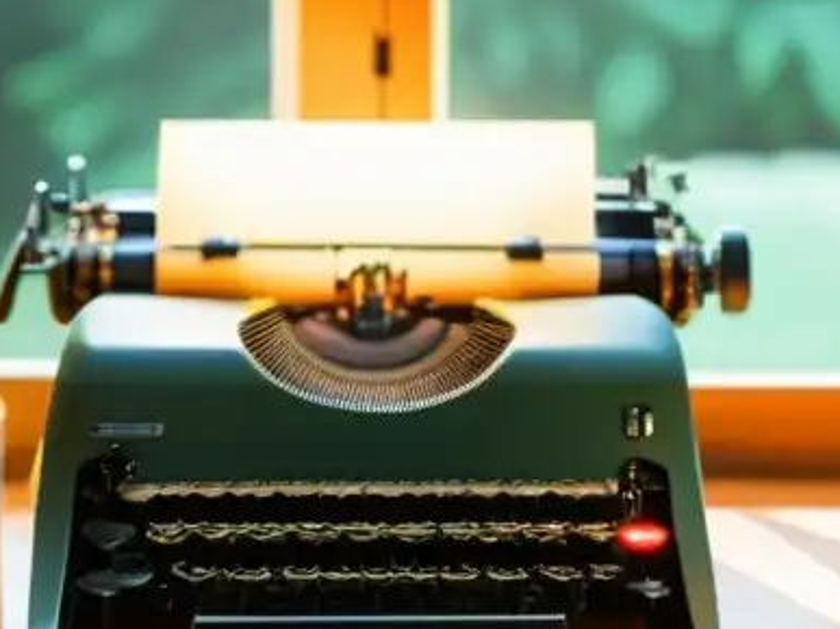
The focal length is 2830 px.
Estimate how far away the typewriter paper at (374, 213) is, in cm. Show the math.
Opposite edges: (155, 210), (596, 213)
Real size ≈ 26.1 cm
Size in pixels = √((596 - 155)² + (213 - 210)²) = 441 px
Depth = focal length · real size / size in pixels = 2830 · 26.1 / 441 = 167.5 cm
